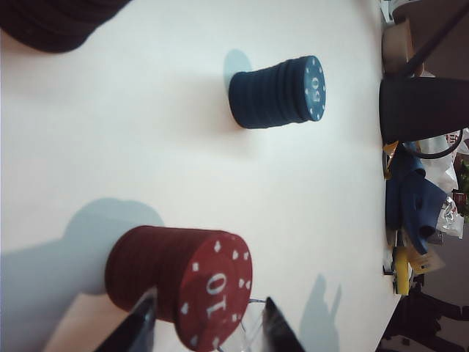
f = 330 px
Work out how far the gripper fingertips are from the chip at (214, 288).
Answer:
Roughly 22 mm
